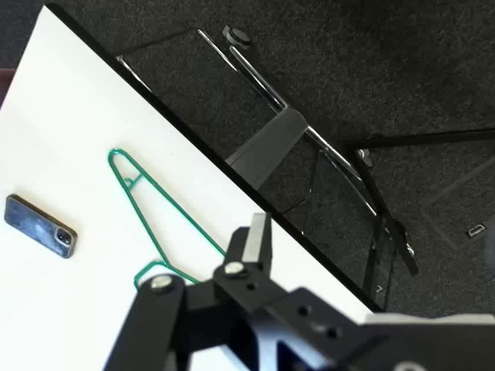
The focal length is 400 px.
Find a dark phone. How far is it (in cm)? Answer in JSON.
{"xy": [41, 227], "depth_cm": 76.6}
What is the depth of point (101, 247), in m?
0.754
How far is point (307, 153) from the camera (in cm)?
137.7
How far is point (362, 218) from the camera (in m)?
1.431
